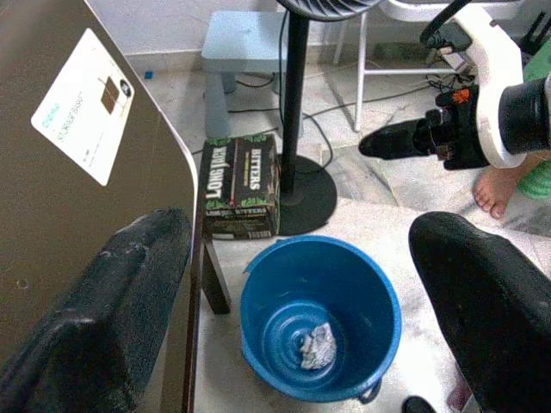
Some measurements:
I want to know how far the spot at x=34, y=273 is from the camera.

approximately 13.9 cm

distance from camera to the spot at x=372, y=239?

approximately 92.0 cm

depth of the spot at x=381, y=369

approximately 52.1 cm

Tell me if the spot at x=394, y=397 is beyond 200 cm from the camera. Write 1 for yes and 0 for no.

0

